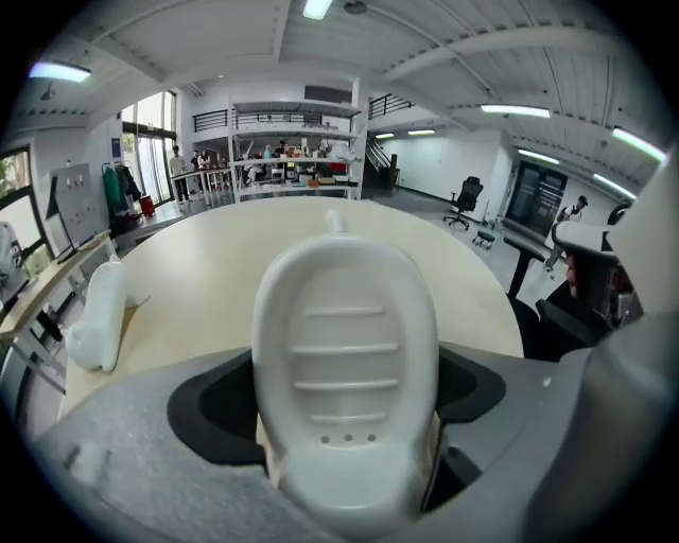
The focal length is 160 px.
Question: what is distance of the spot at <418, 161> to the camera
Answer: approximately 4.64 meters

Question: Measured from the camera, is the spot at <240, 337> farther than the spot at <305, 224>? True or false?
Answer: false

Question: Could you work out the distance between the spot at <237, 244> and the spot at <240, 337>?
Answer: approximately 0.27 meters

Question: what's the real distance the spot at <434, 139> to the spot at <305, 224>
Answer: approximately 6.09 meters

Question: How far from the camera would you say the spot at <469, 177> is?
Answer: approximately 2.70 meters

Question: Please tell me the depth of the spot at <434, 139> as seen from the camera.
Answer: approximately 3.88 meters

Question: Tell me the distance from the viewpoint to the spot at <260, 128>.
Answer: approximately 1.54 meters

